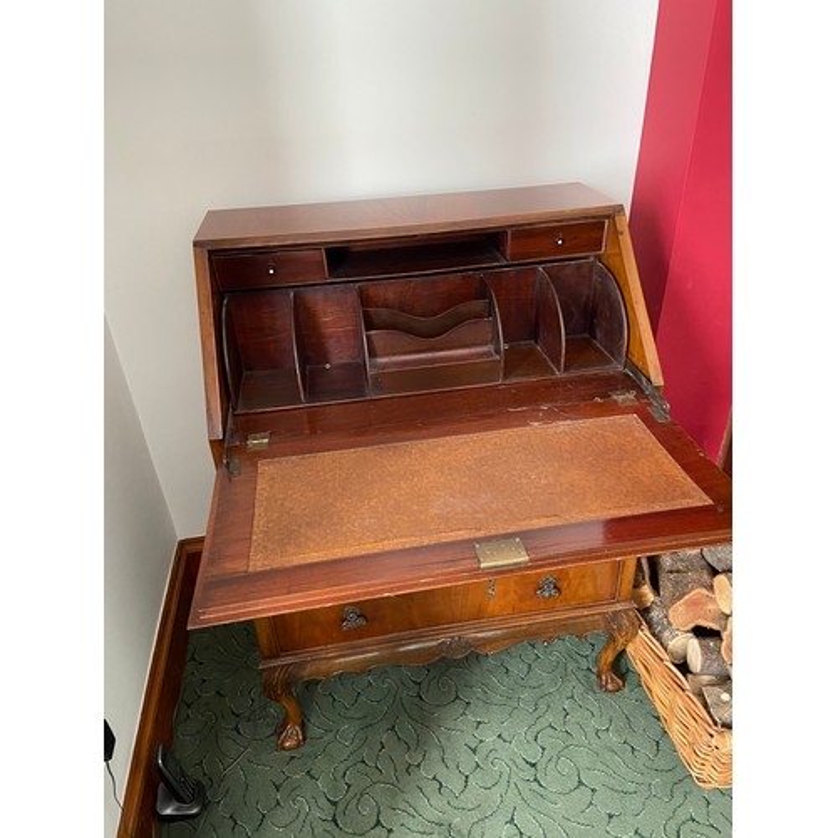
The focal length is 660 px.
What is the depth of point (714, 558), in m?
1.57
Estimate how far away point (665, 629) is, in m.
1.55
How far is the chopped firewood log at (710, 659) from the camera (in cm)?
146.5
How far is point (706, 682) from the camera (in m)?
1.47
